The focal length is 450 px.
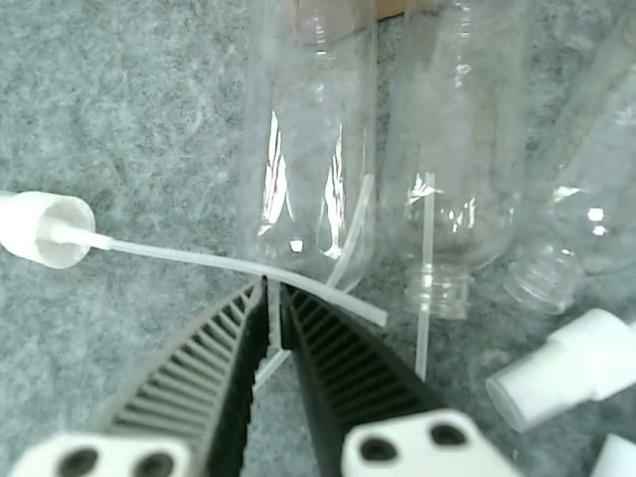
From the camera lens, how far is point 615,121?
0.166m

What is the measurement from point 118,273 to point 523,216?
0.142 meters

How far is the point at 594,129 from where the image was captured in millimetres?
165

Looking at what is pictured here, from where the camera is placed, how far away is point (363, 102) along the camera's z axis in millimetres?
165

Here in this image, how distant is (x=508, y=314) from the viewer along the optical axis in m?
0.151

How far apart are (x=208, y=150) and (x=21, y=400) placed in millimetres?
104

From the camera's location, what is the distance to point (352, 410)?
82 mm

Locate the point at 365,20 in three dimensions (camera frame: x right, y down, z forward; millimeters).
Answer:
(18, -82, 168)

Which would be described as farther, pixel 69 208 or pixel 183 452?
pixel 69 208

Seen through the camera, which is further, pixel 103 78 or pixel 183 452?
pixel 103 78

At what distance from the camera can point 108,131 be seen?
0.169m

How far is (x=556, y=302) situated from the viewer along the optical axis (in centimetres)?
15.1

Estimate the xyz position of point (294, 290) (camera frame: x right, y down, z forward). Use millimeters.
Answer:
(-7, 15, 135)

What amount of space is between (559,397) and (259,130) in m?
0.131

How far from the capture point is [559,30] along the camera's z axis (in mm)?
174

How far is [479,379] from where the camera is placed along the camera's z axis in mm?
146

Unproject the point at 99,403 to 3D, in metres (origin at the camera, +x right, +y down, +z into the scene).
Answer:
(-0.070, 0.052, 0.145)

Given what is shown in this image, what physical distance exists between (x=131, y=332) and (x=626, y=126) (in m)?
0.191

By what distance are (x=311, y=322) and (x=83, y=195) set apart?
103mm

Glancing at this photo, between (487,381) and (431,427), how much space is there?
80 millimetres
